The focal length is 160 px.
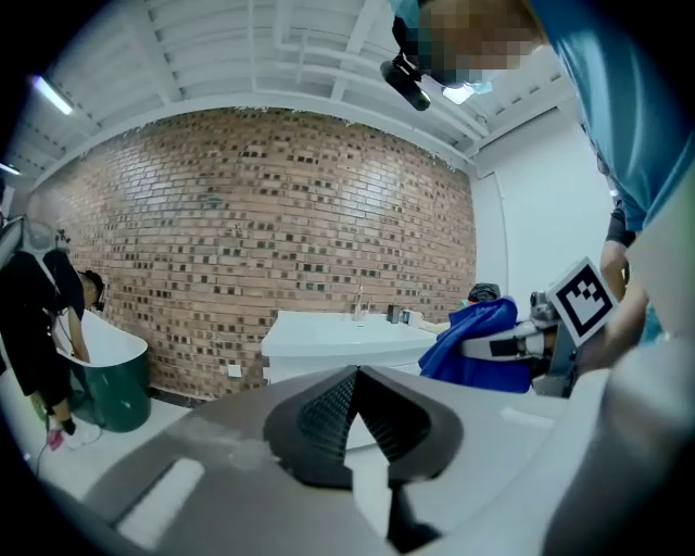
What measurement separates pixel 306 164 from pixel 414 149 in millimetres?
1094

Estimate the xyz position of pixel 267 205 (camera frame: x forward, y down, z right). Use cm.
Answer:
(94.9, -51.5, -56.7)

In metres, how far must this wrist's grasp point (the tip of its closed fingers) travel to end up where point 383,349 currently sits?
0.596

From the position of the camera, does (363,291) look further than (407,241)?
No

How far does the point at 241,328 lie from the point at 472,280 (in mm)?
2133

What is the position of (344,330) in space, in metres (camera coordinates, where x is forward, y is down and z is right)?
(0.814, 0.240, -0.045)

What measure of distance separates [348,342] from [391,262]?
0.790 metres

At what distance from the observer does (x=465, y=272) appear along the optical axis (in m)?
1.505

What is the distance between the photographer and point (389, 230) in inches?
47.98

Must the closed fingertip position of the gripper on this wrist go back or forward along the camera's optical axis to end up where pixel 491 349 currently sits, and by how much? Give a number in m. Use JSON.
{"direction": "forward", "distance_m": 0.037}

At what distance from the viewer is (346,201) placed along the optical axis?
3.645 ft

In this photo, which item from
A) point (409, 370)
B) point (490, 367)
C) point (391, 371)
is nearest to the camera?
point (391, 371)

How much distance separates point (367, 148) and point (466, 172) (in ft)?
4.459

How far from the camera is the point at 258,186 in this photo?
3.030 feet

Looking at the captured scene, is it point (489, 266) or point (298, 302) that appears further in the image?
point (489, 266)

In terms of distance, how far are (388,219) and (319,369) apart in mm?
1114

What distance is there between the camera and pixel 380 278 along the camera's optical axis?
47.28 inches

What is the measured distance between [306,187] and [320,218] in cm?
25.5

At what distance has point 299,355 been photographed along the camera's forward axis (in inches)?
21.46

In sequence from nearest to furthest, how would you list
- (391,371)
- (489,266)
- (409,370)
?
(391,371)
(409,370)
(489,266)

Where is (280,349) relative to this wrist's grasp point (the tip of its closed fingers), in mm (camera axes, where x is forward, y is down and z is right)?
(415, 177, -264)

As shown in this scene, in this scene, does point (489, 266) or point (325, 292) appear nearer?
point (325, 292)

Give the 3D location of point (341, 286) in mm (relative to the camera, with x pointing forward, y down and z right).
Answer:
(1113, 17, -83)

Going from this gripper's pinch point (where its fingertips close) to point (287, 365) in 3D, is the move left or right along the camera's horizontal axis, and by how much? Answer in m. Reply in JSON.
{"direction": "left", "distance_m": 0.267}

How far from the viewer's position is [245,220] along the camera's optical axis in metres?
0.911

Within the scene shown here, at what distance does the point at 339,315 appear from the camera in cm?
109.2

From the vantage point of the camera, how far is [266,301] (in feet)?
3.168
